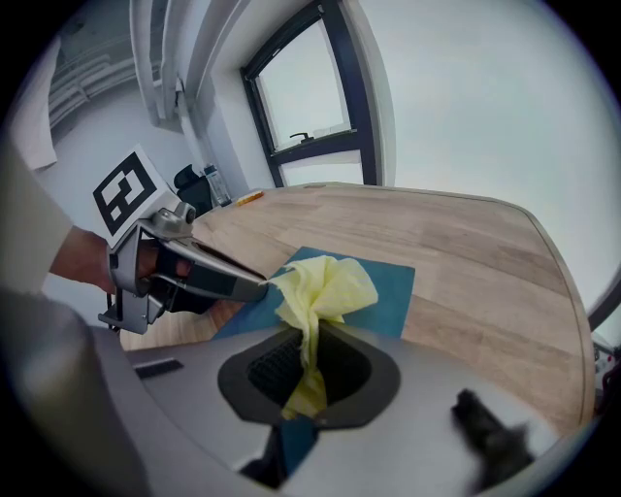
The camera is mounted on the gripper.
> Give the depth of the notebook located at [388, 290] relative to the camera. Give it in millimeters. Answer in JSON.
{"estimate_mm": 116}
> Let me know how far beyond the cloth located at [325, 286] the spot at pixel [375, 232] sits along the viewing direction. Give it in millimeters. Answer in JSON.
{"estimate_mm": 106}
> From this vantage point, how far off is the spot at pixel [410, 221]? Give it in millimeters. Answer in JSON.
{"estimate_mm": 214}
